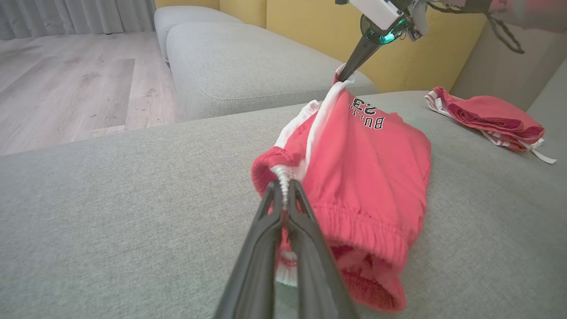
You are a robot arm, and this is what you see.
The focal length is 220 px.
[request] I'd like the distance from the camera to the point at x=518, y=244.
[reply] Its depth is about 7 inches.
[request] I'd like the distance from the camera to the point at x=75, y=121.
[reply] Its depth is about 38 inches.
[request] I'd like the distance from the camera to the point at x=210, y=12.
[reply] Its depth is about 63 inches.
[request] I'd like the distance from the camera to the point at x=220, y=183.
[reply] Its depth is about 8 inches.
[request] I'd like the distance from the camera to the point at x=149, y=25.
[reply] Its depth is about 104 inches.
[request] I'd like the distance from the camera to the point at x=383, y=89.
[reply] Its depth is about 28 inches.
